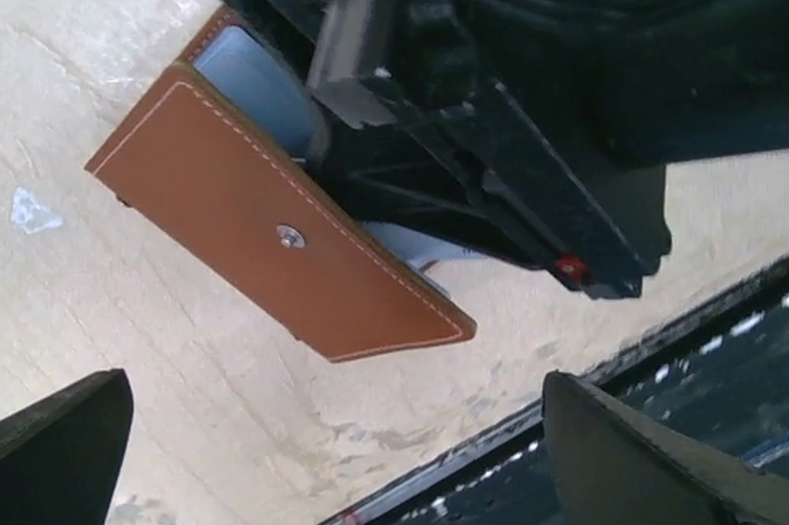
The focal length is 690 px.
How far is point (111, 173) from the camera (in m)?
0.196
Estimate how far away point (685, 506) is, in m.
0.082
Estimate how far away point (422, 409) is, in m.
0.276
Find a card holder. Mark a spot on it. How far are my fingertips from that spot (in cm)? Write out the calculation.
Where the fingertips would meet: pixel (332, 382), depth ≈ 14.8 cm
Card holder: pixel (190, 165), depth ≈ 17.8 cm
Ahead = object depth - fingertip depth = 17.8 - 14.8 = 3.0 cm
Right of the fingertips ≈ -3.8 cm
Down from the fingertips ≈ -5.1 cm
Straight-line distance = √(ahead² + right² + down²) = √(3.0² + (-3.8)² + (-5.1)²) = 7.0 cm
